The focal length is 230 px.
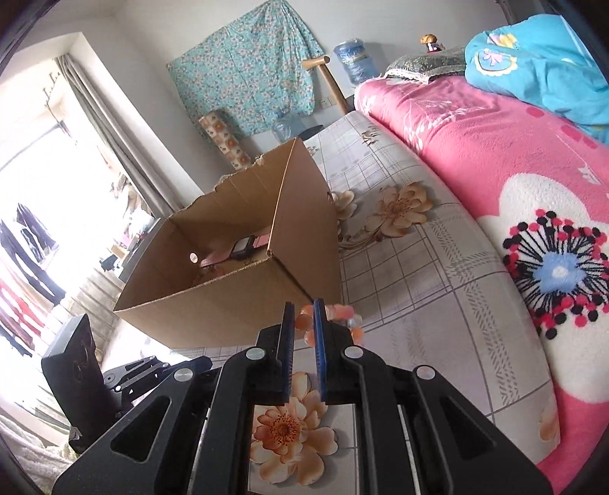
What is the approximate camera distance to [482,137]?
0.214 meters

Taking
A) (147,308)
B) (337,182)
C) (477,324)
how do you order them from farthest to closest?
(337,182), (147,308), (477,324)

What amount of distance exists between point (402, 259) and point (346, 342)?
143 millimetres

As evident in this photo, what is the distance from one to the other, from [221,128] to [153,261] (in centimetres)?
187.3

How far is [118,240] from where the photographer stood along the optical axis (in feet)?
4.990

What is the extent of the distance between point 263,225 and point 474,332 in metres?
0.349

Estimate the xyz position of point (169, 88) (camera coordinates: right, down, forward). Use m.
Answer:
(-1.263, -1.565, 1.563)

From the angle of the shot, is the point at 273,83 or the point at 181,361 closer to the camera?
the point at 181,361

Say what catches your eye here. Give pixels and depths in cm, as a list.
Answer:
- watch (244, 246): 36.2 cm

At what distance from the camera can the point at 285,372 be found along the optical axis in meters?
0.074

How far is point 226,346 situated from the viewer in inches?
10.34

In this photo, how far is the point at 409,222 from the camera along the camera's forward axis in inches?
8.85

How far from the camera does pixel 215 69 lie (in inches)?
59.66

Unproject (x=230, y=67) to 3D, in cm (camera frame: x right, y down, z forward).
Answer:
(-62.5, -161.8, 151.6)

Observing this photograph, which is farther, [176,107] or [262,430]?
[176,107]

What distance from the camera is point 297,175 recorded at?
226 mm

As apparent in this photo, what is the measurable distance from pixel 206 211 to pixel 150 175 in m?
1.702

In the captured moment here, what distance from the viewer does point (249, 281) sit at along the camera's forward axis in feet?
0.493
